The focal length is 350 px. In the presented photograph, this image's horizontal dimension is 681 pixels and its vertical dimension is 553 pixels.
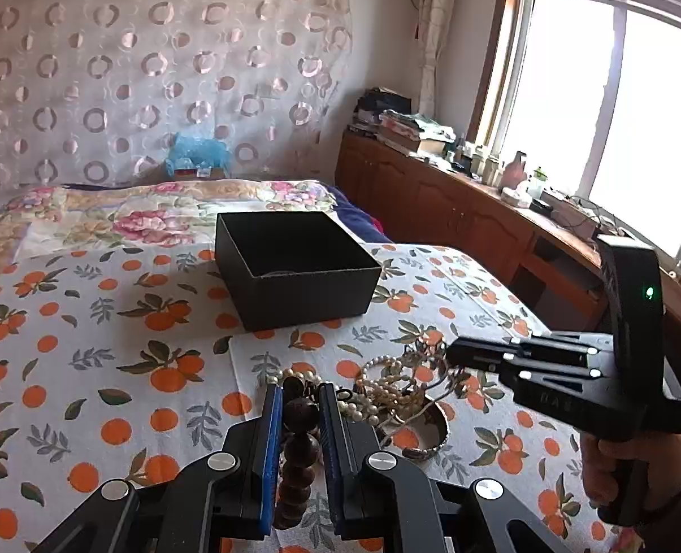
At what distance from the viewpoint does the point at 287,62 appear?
1.833 meters

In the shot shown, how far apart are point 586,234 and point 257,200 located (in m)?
1.493

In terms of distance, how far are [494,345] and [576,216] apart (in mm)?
1592

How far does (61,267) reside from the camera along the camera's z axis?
0.945 ft

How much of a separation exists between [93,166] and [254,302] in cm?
199.0

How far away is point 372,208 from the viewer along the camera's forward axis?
2.137 m

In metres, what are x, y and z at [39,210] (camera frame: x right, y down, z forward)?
(-1.039, -0.266, 0.870)

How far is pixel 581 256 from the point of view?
1.083 meters

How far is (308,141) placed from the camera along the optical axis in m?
2.175

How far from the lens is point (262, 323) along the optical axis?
0.944ft

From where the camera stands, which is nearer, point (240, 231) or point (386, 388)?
point (386, 388)

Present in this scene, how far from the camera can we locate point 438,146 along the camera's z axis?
1850mm

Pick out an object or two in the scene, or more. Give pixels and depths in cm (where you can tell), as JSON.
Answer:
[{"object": "dark wooden bead bracelet", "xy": [299, 461]}, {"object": "metal bangle", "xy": [426, 432]}, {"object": "open black box", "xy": [296, 266]}, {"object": "wooden cabinet", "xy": [476, 209], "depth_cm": 149.3}]

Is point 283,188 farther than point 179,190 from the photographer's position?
Yes

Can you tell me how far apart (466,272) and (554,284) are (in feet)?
3.110

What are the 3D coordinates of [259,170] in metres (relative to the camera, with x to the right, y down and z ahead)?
(-0.508, -0.691, 2.128)

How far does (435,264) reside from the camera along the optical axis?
503 mm

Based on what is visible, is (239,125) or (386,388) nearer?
(386,388)
